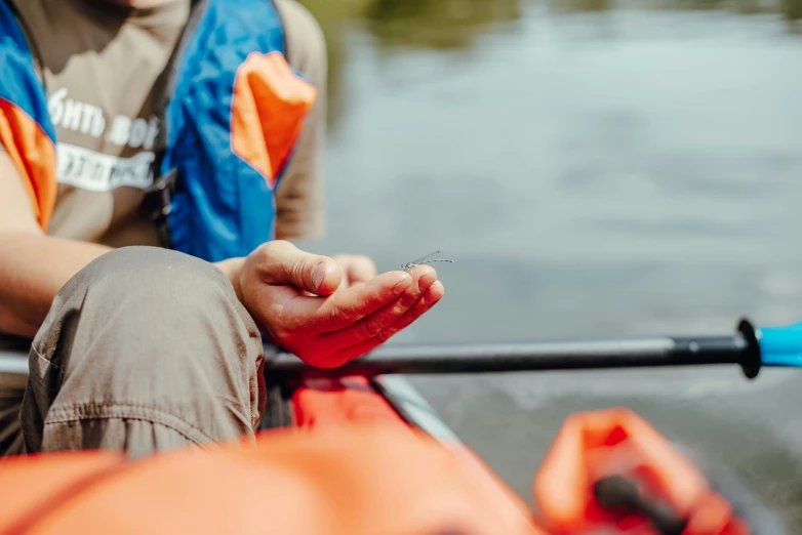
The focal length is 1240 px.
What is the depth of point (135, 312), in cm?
81.9
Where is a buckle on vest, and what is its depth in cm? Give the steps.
Pixel: (159, 197)
Endpoints: (151, 219), (170, 169)
Span in the image = sqrt((170 - 151)^2 + (219 - 169)^2) = 53 px
Real span ≈ 5.5 cm
Distance = focal length * real span / span in the image = 1240 * 5.5 / 53 = 128.7 cm
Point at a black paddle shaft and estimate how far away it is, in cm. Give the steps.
Pixel: (540, 355)
Endpoints: (266, 367), (758, 346)
Span in the image = sqrt((758 - 266)^2 + (367 - 346)^2) = 492 px
Real span ≈ 49.7 cm
Distance = focal length * real span / span in the image = 1240 * 49.7 / 492 = 125.3 cm
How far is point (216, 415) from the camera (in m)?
0.814
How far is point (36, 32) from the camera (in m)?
1.203
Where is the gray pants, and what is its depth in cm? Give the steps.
Pixel: (143, 358)
Endpoints: (26, 388), (257, 331)
Span in the image = sqrt((257 - 26)^2 + (388 - 331)^2) = 238 px
Real span ≈ 15.8 cm
Distance = focal length * real span / span in the image = 1240 * 15.8 / 238 = 82.3 cm
